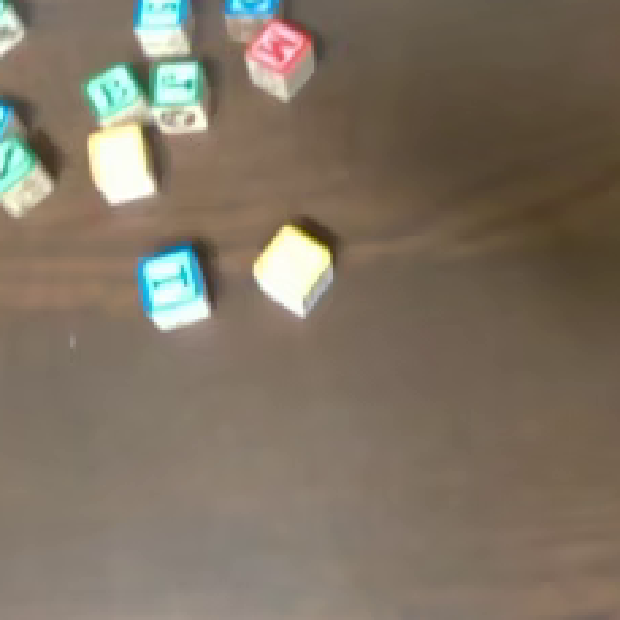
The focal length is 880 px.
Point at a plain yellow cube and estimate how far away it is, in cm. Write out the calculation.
Pixel: (120, 171)
Endpoints: (112, 129), (128, 200)
Size in pixels = sqrt((128 - 112)^2 + (200 - 129)^2) = 73 px
Real size ≈ 4.2 cm
Distance = focal length * real size / size in pixels = 880 * 4.2 / 73 = 50.6 cm
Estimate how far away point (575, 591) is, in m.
0.403
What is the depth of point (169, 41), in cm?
54.3
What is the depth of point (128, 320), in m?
0.488
